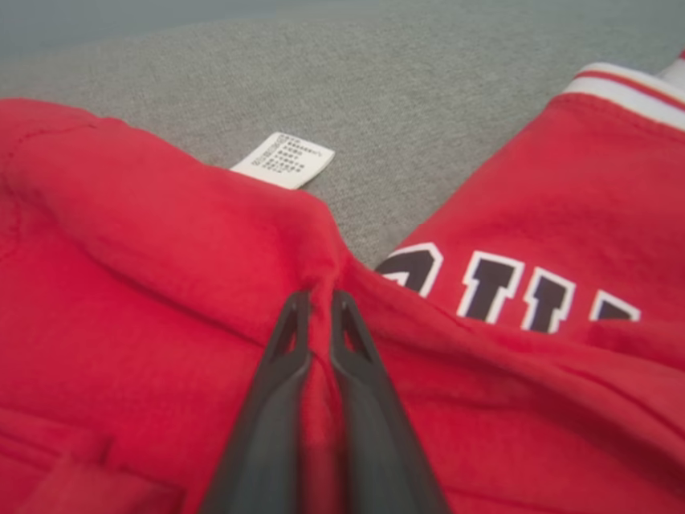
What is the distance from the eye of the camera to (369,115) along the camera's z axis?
0.533 feet

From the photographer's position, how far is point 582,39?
0.760 feet

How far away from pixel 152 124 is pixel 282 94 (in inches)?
2.15

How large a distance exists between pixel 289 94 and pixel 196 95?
0.129ft

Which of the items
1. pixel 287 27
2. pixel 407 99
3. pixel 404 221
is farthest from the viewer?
pixel 287 27

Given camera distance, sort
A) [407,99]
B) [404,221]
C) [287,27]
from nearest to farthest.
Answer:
[404,221] → [407,99] → [287,27]

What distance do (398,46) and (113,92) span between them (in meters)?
0.137

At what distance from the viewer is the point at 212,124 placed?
0.501 ft

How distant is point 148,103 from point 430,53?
0.137m

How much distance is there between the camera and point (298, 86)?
0.173 metres

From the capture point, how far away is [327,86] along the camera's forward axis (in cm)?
17.4

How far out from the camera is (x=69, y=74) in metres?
0.173

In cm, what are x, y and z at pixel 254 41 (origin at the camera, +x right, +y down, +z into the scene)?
(-4.5, -11.0, 19.7)

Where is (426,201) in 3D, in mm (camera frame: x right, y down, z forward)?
(28, -19, 136)

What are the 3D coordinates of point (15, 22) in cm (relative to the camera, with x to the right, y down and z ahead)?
(-31.9, -22.9, 35.6)

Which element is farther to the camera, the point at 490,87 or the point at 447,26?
the point at 447,26

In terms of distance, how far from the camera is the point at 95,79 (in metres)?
0.170

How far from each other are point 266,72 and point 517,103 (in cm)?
11.4

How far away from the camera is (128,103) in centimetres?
15.9

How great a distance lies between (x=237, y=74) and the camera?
176mm

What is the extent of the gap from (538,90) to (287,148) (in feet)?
0.413

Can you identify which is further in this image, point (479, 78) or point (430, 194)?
point (479, 78)
